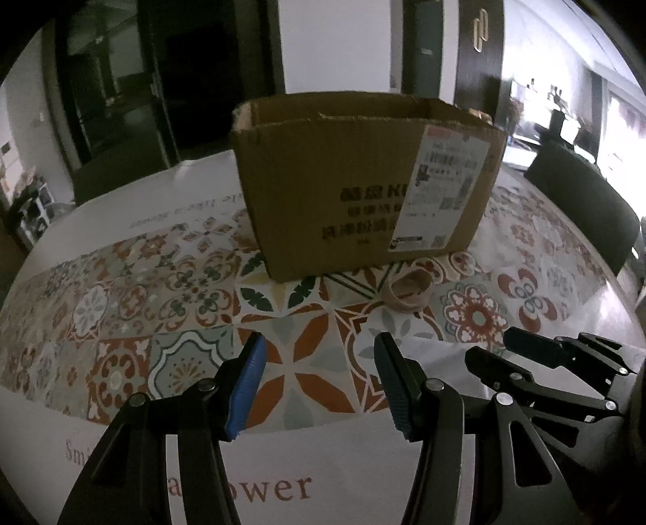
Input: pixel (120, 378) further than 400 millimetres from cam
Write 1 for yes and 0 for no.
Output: 0
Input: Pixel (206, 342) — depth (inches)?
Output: around 8 inches
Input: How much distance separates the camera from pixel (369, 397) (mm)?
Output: around 168 millimetres
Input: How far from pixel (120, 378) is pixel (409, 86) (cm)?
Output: around 384 centimetres
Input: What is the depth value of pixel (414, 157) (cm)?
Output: around 16 centimetres
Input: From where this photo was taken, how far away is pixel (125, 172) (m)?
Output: around 1.22 metres
